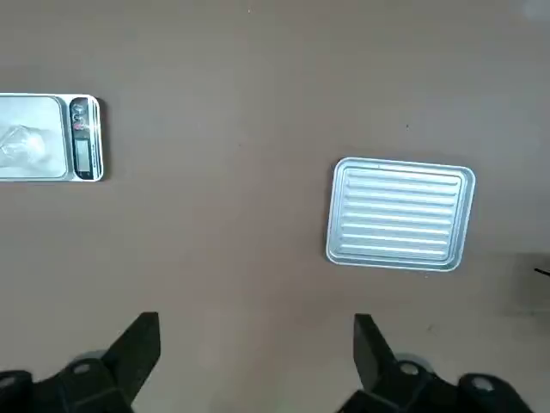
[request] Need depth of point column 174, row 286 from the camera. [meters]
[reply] 0.644 m
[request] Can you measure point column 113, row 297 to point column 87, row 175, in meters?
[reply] 0.240 m
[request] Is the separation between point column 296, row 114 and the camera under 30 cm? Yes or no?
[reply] No
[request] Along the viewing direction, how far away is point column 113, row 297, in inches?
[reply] 25.5 in
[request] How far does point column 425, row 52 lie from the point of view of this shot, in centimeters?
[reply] 56.8 cm
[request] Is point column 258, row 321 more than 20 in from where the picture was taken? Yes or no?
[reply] Yes
